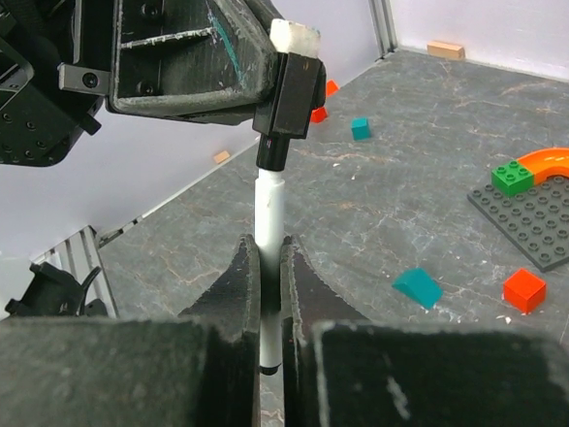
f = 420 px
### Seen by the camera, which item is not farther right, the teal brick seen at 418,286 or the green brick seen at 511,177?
the teal brick

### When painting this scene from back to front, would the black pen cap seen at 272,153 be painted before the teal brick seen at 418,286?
no

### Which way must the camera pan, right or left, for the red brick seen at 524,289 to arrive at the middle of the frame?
right

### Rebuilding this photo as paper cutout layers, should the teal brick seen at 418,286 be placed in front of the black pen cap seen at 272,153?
no

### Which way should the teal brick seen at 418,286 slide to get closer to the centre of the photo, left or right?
left

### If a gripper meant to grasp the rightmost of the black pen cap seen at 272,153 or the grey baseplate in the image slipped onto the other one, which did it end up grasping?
the black pen cap

